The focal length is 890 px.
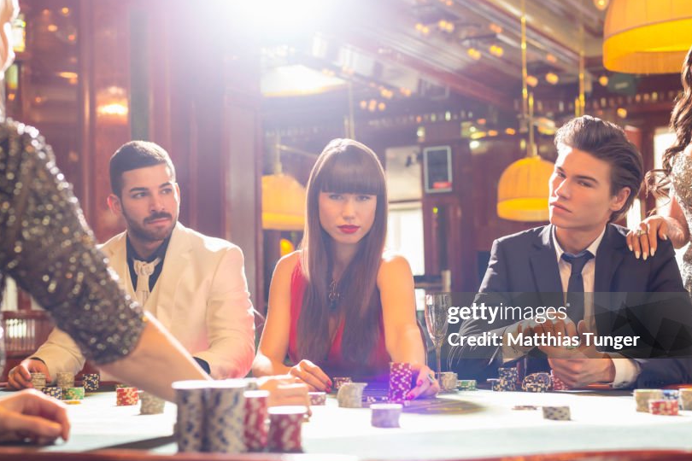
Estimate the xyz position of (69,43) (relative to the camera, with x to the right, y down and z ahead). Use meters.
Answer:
(-1.57, -1.06, 5.06)

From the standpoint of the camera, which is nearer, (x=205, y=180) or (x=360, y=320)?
(x=360, y=320)

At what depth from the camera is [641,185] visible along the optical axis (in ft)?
9.00

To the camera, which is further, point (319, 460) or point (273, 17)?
point (273, 17)

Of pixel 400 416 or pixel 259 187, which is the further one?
pixel 259 187

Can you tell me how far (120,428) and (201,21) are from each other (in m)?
4.63

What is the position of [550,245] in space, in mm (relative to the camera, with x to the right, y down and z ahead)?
(622, 45, 2709)

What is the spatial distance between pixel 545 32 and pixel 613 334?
22.8 feet

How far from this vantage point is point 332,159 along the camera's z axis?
256cm

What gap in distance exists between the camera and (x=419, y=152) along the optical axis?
38.8ft

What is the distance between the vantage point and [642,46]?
3.33m

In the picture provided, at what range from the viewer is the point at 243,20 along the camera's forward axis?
5995 mm

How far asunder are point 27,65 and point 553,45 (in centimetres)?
568

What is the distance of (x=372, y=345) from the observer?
2.51 meters

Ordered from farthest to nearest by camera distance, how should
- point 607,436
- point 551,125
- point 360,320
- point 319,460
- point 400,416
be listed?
point 551,125 > point 360,320 > point 400,416 > point 607,436 > point 319,460

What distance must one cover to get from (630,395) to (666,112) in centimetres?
892

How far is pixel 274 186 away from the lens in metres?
8.06

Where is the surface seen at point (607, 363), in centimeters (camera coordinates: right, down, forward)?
(65, 33, 221)

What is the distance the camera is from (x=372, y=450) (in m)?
1.21

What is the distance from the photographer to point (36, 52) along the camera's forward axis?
16.9 feet

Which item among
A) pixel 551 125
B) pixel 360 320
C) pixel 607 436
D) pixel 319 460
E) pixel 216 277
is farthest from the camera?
pixel 551 125

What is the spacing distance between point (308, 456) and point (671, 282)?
69.3 inches

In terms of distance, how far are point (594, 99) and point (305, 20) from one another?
177 inches
